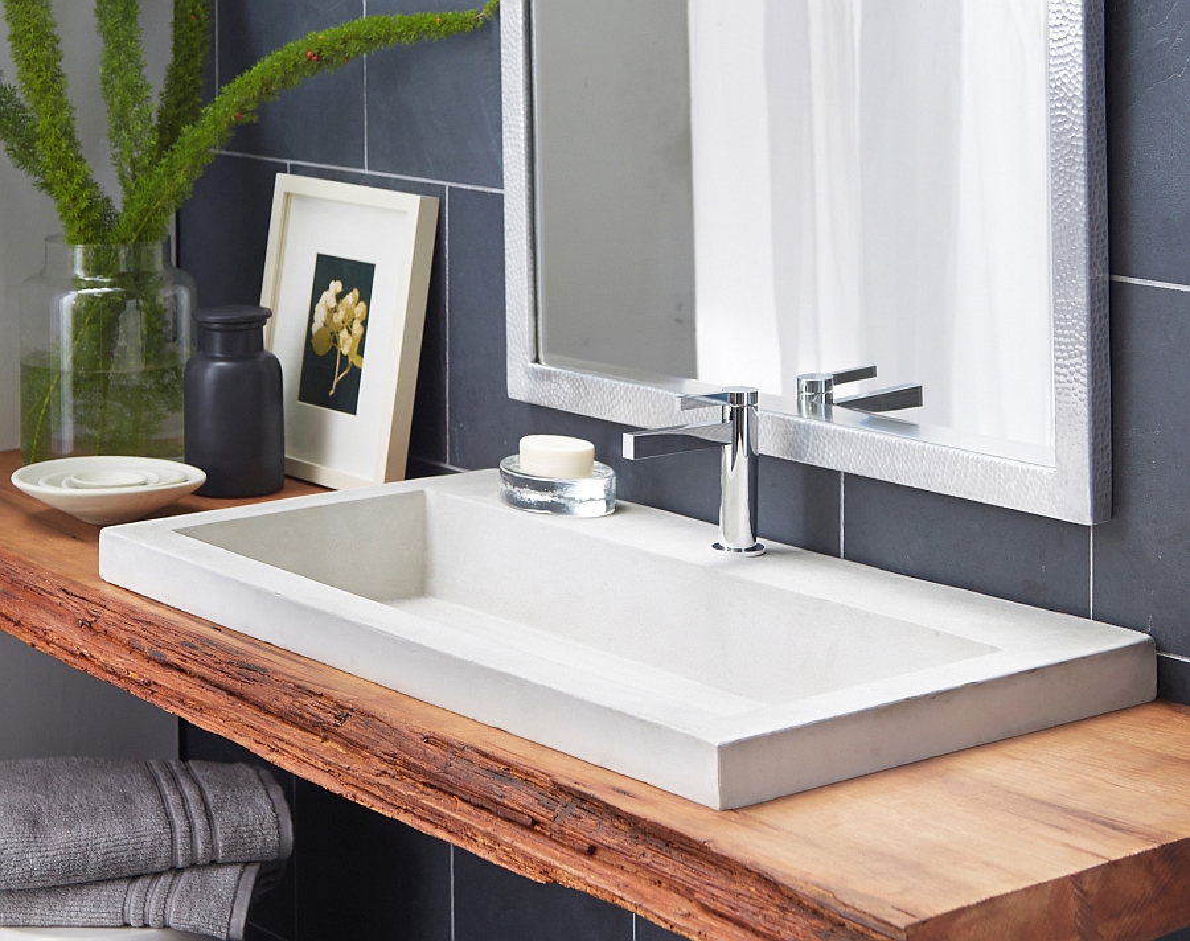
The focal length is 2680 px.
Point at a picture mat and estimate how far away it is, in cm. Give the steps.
Position in the image: (384, 328)
Edges: (339, 471), (344, 204)
Apparent size = sqrt((344 - 339)^2 + (471 - 204)^2) = 267 px
Real size ≈ 29.4 cm
Distance from the camera = focal length * real size / apparent size = 2680 * 29.4 / 267 = 295.1 cm
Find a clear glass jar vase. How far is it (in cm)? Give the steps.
Position in the image: (105, 350)
Edges: (94, 453), (118, 245)
Apparent size = sqrt((118 - 94)^2 + (453 - 245)^2) = 209 px
Real size ≈ 23.3 cm
Distance from the camera = focal length * real size / apparent size = 2680 * 23.3 / 209 = 298.8 cm
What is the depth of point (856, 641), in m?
2.337
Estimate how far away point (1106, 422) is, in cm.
225.8
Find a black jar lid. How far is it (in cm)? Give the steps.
Position in the image: (233, 316)
Edges: (195, 319), (271, 315)
Apparent size = sqrt((271 - 195)^2 + (319 - 315)^2) = 76 px
Real size ≈ 8.2 cm
Distance from the camera = focal length * real size / apparent size = 2680 * 8.2 / 76 = 289.2 cm
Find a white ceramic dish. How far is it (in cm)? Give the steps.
Position in the image: (109, 485)
Edges: (13, 485), (205, 481)
Apparent size = sqrt((205 - 13)^2 + (485 - 481)^2) = 192 px
Real size ≈ 20.0 cm
Distance from the camera = focal length * real size / apparent size = 2680 * 20.0 / 192 = 279.2 cm
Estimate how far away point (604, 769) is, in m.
2.084
